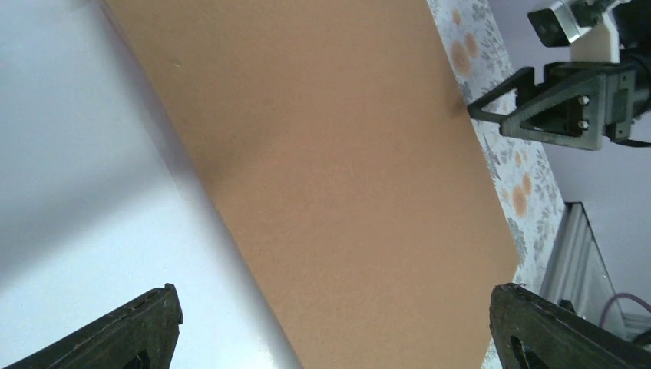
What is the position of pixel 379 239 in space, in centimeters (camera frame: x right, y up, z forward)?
(4.0, -4.2, 24.9)

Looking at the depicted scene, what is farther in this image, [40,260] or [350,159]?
[350,159]

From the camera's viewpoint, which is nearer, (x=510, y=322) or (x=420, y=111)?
(x=510, y=322)

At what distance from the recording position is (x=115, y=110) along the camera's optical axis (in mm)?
151

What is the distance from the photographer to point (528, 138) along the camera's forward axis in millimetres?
298

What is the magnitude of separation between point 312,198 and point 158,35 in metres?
0.12

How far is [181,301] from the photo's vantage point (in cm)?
15.7

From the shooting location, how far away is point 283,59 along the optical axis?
0.22m

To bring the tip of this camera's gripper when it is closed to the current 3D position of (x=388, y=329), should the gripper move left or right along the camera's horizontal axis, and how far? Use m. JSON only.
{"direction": "right", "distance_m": 0.043}

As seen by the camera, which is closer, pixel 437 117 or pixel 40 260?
pixel 40 260

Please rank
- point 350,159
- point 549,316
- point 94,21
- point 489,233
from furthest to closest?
point 489,233
point 350,159
point 94,21
point 549,316

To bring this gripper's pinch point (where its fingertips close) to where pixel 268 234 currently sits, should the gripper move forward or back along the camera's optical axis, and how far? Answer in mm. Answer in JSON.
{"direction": "forward", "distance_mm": 96}

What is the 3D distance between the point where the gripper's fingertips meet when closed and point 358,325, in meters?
0.14

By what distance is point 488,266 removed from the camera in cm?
35.0

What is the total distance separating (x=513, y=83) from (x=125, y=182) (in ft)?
1.21

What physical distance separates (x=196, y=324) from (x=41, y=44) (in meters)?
0.14

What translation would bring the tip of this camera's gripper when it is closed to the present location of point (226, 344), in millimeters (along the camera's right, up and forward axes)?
(-53, -47, 72)

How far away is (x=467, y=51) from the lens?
39.0cm

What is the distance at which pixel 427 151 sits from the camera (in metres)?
0.31

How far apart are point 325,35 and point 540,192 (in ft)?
1.34

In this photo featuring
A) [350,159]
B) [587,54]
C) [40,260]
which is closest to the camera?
[40,260]

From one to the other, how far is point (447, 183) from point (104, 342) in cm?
30.4

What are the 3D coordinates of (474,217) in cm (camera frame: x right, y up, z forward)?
(15.4, -3.6, 34.6)

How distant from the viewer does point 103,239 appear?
0.463 ft

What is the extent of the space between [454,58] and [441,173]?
0.14 metres

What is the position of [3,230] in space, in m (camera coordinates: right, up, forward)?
(-0.120, -0.017, 0.122)

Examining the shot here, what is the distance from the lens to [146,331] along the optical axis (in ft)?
0.26
